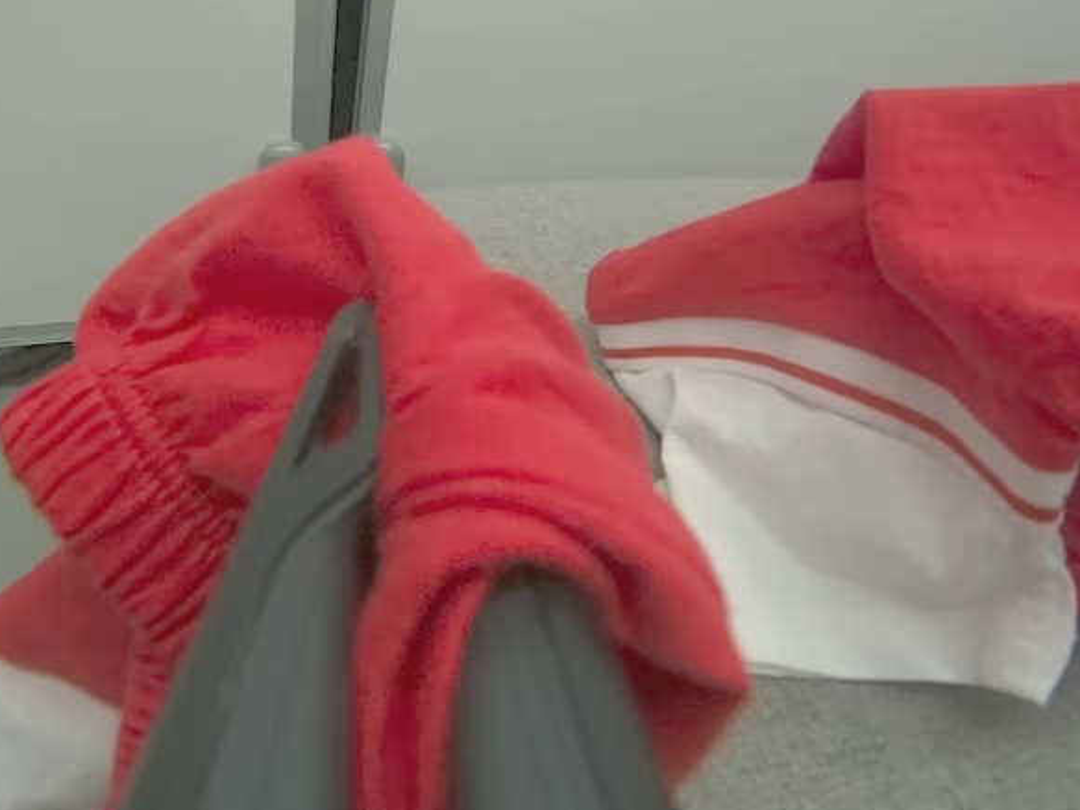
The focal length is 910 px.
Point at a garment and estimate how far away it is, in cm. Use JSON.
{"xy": [1029, 278], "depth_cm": 17.1}
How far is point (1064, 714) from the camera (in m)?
0.208
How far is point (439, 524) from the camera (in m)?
0.066
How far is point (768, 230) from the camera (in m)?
0.252
